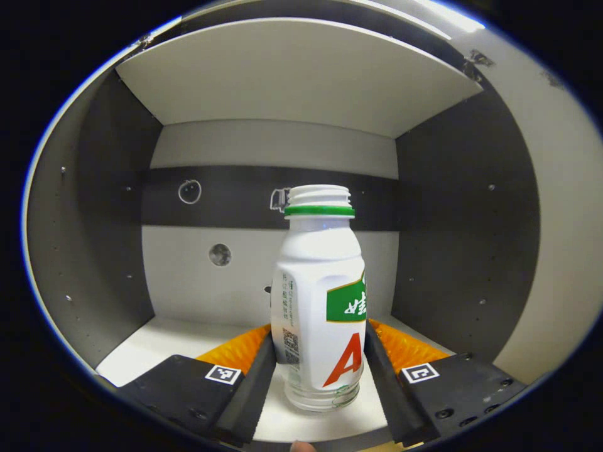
**From where this photo was taken, how far away is point (409, 365)?**
6.5 cm from the camera.

**How far is point (456, 292) to point (313, 334)?**
About 25.1 cm apart.

**Guess how far point (174, 198) is from the lens.**
That's 30.8 cm.

**Range to point (313, 334)?**
It's about 8.8 cm away.

**Which one is closer to the lens, point (340, 189) or point (456, 292), in this image?**
That's point (340, 189).

